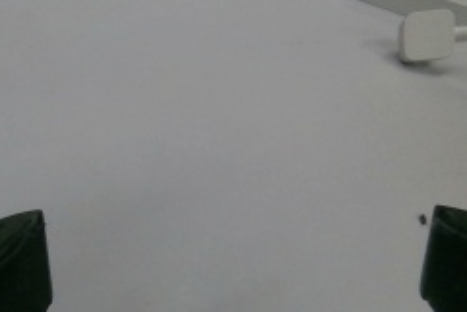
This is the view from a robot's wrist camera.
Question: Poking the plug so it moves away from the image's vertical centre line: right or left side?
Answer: left

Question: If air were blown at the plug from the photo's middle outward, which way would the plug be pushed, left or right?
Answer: right

